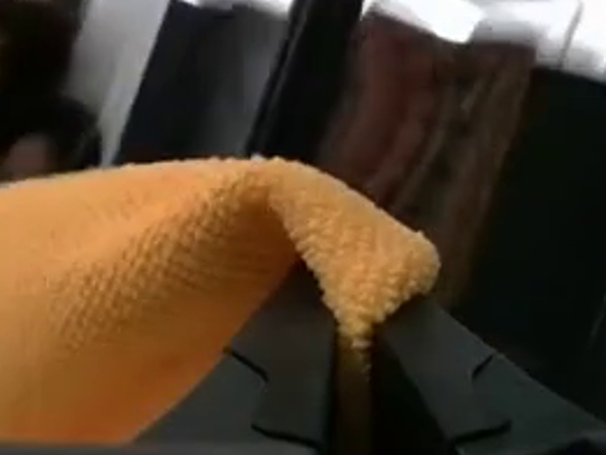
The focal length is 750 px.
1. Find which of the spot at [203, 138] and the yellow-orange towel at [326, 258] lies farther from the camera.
The spot at [203, 138].
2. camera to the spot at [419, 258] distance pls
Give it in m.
0.095 m.
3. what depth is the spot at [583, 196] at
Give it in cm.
233.5 cm.
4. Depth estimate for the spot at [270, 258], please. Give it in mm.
109 mm.
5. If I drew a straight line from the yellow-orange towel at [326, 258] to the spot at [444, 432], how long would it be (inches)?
1.3 in.
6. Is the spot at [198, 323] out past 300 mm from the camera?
No.
